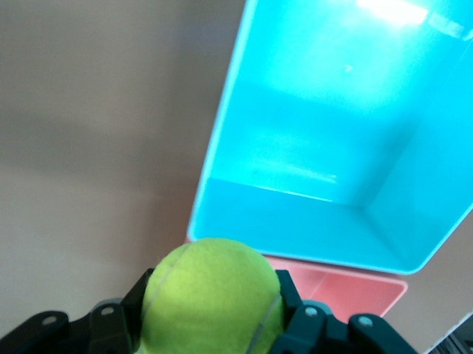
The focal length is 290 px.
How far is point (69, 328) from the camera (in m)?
0.107
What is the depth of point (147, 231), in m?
0.355
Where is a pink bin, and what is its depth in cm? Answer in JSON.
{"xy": [352, 291], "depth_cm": 37.1}
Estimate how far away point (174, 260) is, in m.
0.130
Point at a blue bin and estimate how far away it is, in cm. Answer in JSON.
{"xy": [338, 164], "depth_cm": 32.9}
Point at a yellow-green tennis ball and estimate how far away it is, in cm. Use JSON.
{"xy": [212, 300], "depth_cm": 11.3}
